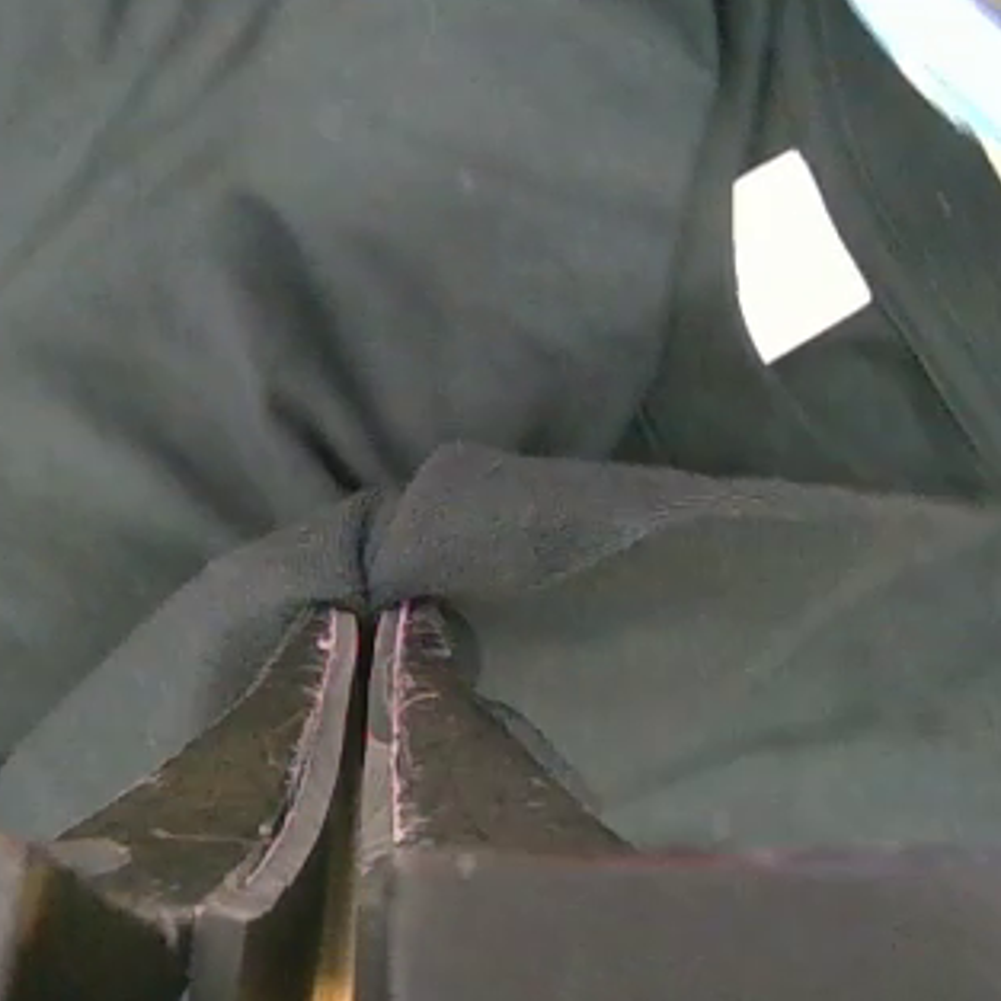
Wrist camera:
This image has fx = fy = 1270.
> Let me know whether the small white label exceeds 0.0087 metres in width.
yes
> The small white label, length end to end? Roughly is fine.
0.03 metres
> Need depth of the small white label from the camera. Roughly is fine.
0.25 metres
